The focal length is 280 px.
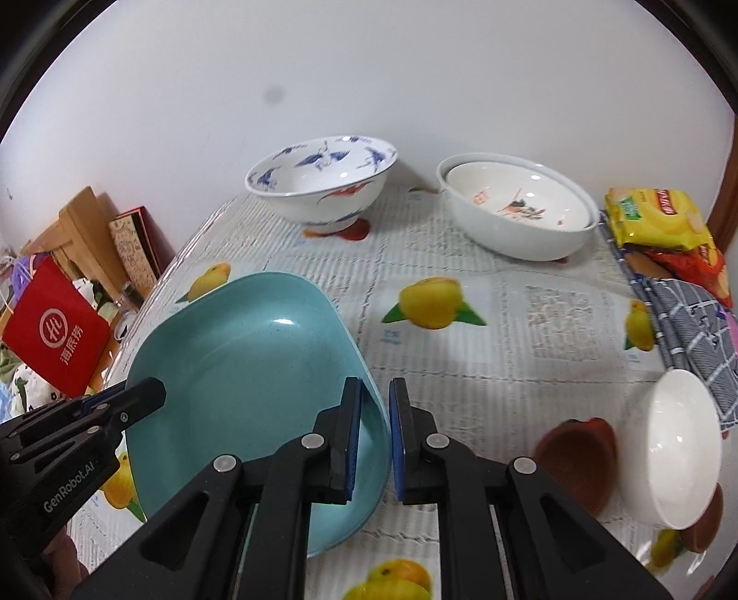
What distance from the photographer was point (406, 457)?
2.84 inches

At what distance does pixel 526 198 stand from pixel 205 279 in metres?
0.426

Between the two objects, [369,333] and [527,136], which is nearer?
[369,333]

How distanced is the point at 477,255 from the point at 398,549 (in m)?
0.277

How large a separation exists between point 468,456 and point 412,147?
397mm

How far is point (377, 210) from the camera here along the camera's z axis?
358 millimetres

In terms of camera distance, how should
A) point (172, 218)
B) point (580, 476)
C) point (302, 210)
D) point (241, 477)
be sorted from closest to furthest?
point (241, 477) → point (580, 476) → point (302, 210) → point (172, 218)

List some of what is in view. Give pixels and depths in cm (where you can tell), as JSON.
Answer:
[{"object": "worktop", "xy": [461, 350], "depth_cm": 21.7}, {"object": "checked cloth", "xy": [692, 323]}, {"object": "brown dish", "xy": [581, 456], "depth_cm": 13.6}, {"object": "small white bowl", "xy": [678, 453]}]

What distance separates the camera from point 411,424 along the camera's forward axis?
0.281ft

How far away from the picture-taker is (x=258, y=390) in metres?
0.142

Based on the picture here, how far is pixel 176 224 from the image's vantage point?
506mm

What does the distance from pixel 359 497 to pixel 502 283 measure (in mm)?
226

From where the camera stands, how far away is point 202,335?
0.503 feet

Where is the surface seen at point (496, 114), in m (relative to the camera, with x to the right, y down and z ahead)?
(0.165, -0.272, 0.288)

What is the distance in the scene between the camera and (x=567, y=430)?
140 mm

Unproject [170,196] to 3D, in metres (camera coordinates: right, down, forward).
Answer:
(-0.431, -0.250, 0.448)

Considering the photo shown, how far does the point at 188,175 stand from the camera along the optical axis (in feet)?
1.350

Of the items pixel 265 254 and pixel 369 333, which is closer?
pixel 369 333
